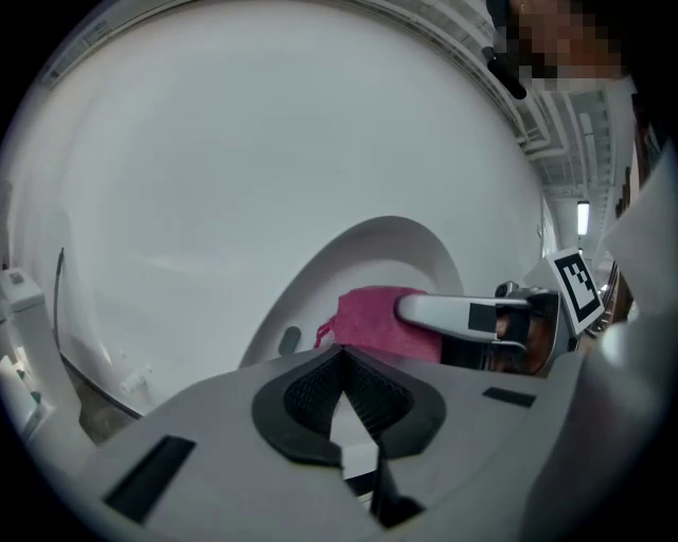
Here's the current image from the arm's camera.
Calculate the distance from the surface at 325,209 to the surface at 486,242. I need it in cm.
Close to 64.0 centimeters.

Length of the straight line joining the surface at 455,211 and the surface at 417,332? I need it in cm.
The distance is about 49.7 centimeters.

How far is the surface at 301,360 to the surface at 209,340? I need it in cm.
Roughly 25.1 centimeters.

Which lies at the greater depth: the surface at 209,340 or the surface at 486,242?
The surface at 486,242 is the farther one.

